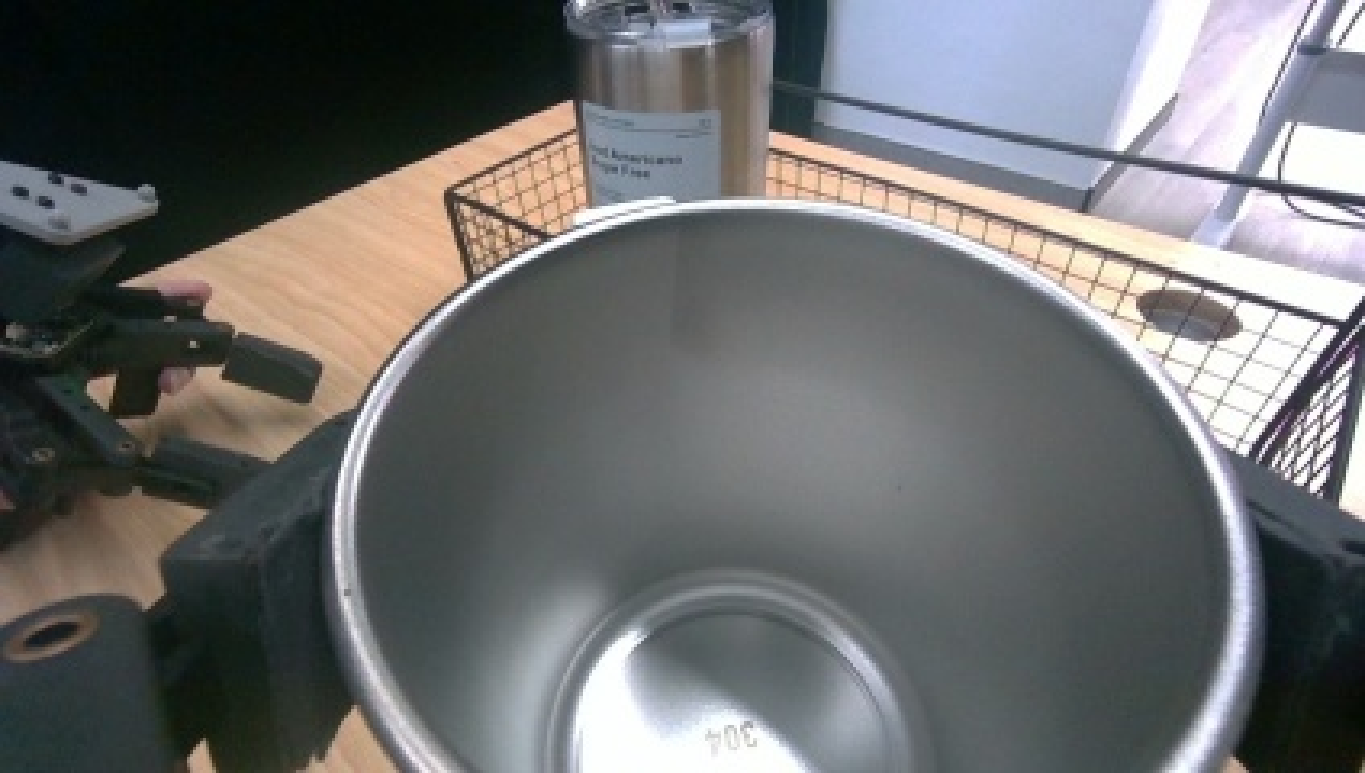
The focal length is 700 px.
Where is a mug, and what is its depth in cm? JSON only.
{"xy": [790, 484], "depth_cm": 11.4}
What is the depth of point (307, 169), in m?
0.96
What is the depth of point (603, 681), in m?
0.11
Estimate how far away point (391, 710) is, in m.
0.05
